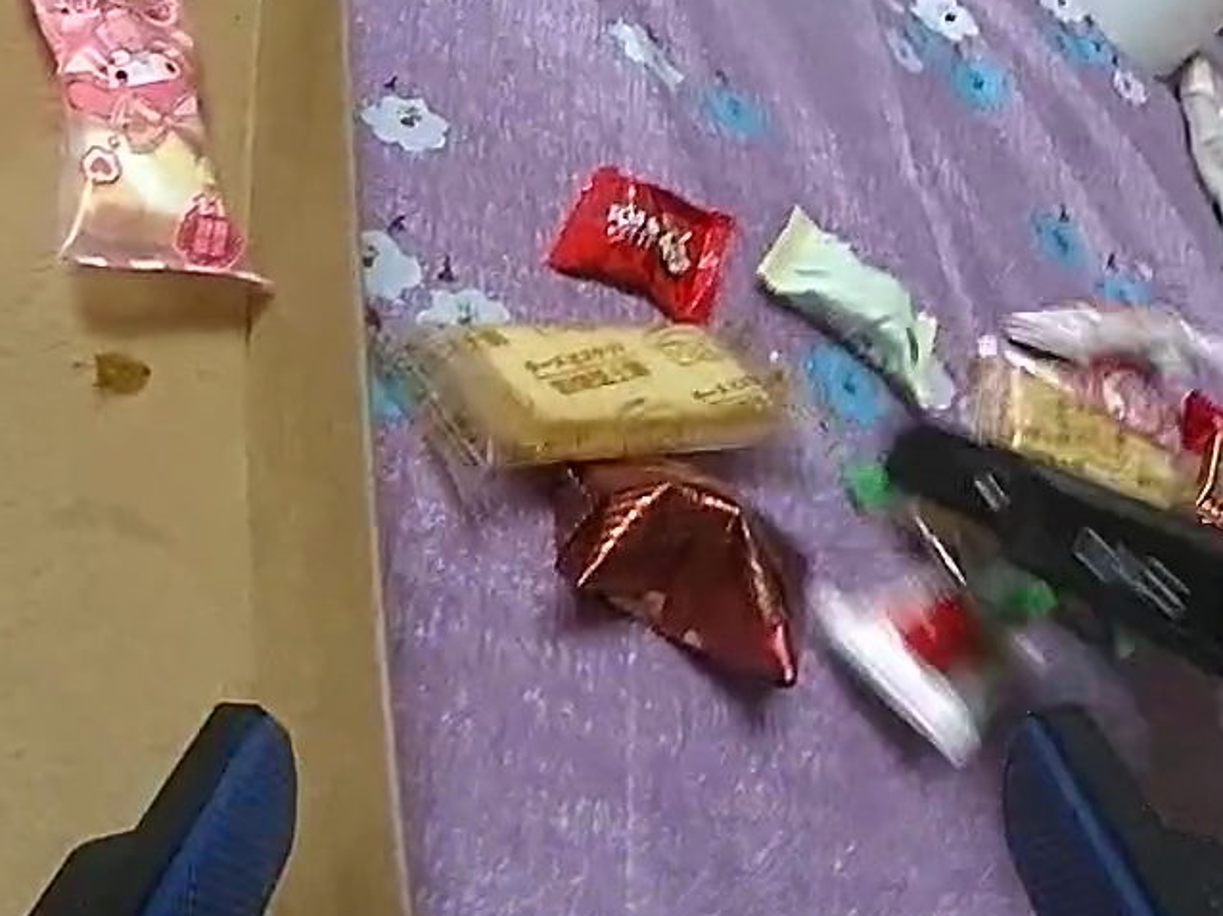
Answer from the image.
If something struck the shallow cardboard tray @ (x=317, y=307) on its right as seen in the photo, would the shallow cardboard tray @ (x=317, y=307) move toward the middle or the edge of the frame? The edge.
Which direction, right or left, is a sideways-moving arm going if it passes over the pink packet @ (x=135, y=115) before the yellow biscuit pack? Right.
Looking at a see-through print of this image from the printed side, is the yellow biscuit pack to the left or right of the pink packet @ (x=135, y=115)? Right.
